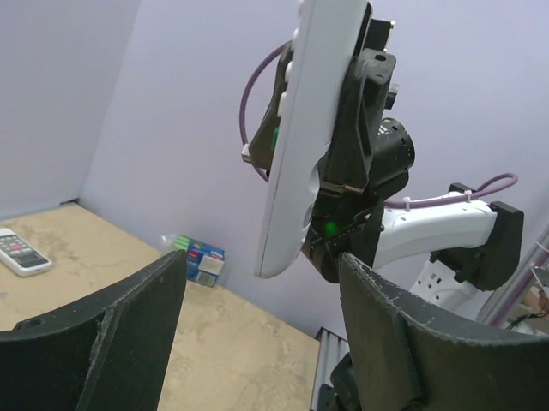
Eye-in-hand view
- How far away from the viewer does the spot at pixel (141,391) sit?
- 101 mm
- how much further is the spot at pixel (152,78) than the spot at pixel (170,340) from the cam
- 684 mm
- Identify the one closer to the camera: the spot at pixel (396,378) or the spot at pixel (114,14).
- the spot at pixel (396,378)
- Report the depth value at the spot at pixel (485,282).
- 430 mm
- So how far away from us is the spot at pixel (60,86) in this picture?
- 687 mm
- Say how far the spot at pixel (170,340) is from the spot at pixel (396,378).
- 86 mm
